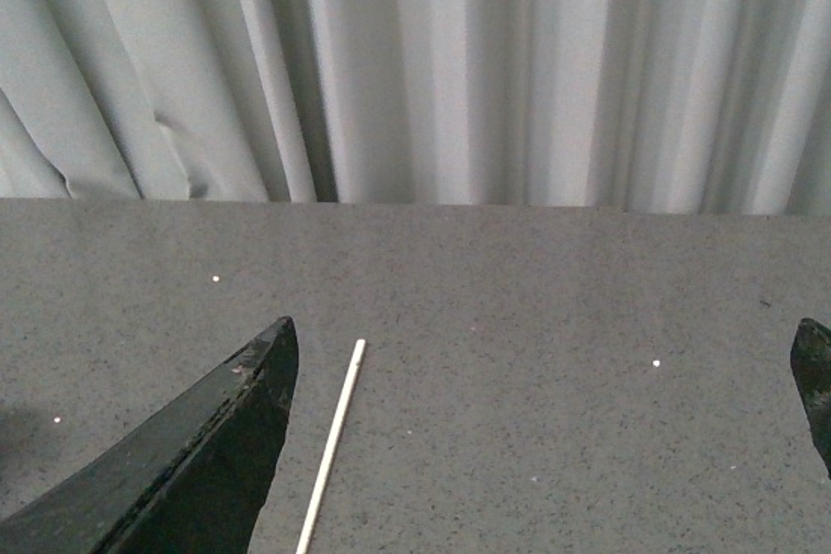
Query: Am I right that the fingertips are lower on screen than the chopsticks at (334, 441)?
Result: No
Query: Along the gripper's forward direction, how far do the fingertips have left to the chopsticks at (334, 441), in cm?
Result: Roughly 20 centimetres
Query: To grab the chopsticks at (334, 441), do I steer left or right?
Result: Left
